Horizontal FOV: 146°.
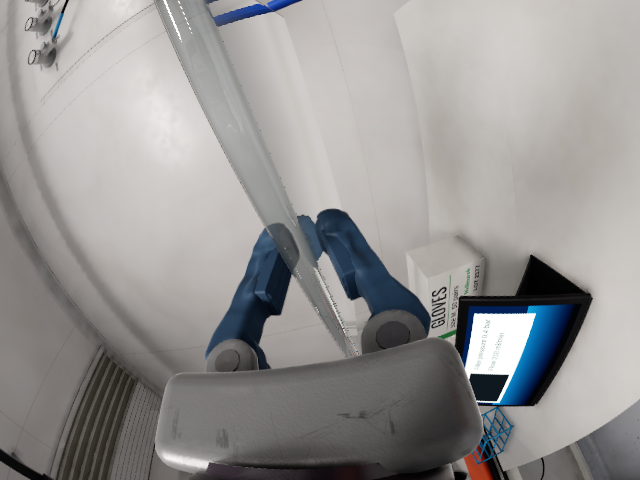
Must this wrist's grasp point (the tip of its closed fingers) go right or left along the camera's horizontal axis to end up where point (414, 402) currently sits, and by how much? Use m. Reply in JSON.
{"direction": "right", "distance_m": 0.023}

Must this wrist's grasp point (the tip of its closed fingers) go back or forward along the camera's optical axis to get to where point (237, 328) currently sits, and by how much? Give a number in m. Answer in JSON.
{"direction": "back", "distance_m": 0.043}

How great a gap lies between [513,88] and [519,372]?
1.434 feet

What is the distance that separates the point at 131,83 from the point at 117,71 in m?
0.078

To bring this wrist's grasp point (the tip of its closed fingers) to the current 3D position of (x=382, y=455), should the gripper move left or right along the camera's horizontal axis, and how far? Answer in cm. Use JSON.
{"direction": "right", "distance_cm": 1.7}

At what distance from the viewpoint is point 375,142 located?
0.660 meters

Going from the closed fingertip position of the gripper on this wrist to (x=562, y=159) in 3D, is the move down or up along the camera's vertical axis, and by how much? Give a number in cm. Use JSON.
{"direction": "up", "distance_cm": 9.9}

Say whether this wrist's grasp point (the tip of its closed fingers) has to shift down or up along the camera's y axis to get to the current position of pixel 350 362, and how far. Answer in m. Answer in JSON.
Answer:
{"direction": "down", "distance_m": 0.027}

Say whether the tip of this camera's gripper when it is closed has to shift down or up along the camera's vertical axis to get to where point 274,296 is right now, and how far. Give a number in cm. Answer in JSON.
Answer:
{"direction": "down", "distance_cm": 2.5}

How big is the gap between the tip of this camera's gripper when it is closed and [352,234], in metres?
0.029

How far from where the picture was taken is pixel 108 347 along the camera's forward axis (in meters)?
1.009

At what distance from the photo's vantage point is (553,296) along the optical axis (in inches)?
8.35

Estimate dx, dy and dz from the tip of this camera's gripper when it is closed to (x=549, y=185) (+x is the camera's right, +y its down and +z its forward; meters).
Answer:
(0.321, -0.072, 0.112)

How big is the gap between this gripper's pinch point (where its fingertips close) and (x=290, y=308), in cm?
86.4

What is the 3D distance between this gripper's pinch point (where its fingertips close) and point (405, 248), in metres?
0.792

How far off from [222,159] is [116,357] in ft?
4.619

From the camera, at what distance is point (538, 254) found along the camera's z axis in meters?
0.289

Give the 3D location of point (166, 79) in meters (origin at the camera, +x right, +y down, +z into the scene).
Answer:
(-0.423, -0.443, 0.499)

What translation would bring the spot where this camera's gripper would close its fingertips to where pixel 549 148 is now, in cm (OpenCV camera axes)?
(30.7, -11.7, 9.1)

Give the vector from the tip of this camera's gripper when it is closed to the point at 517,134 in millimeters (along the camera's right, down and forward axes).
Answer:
(299, -154, 144)
